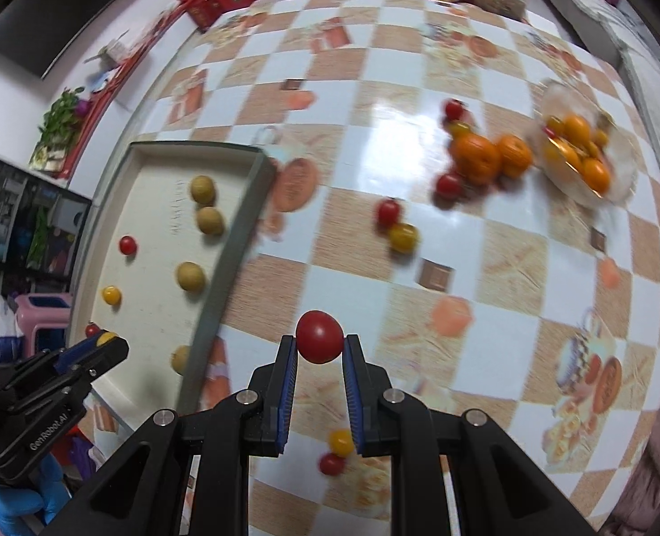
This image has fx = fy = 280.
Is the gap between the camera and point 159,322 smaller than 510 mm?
Yep
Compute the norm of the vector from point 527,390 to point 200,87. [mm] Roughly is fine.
Approximately 485 mm
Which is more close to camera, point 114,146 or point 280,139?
Point 280,139
